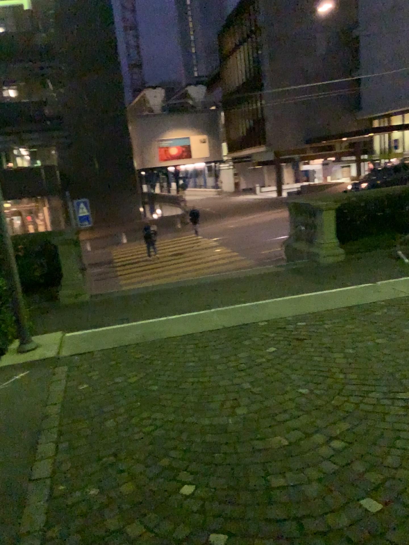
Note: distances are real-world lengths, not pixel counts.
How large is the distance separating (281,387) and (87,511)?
160 cm

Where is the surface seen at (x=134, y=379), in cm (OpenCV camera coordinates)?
(-57, 92, 372)

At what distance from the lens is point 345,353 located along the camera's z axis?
3768 mm

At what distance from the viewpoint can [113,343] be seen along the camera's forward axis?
4.62 meters

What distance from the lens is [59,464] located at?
8.70 feet

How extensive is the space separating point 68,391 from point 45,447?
0.77 metres

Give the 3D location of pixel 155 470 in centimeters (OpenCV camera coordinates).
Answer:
(-26, 112, 250)

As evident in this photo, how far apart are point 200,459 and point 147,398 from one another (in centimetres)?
91

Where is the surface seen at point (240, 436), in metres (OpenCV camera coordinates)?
(0.22, 1.03, 2.75)

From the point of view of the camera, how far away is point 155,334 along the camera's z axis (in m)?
4.75

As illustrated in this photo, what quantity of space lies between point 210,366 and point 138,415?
2.92ft

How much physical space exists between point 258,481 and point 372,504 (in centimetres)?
55

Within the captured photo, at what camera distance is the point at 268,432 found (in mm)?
2766

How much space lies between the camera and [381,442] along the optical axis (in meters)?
2.54

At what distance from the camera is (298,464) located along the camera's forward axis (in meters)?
2.43

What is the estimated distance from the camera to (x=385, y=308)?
4.73 m

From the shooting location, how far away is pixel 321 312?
489 cm
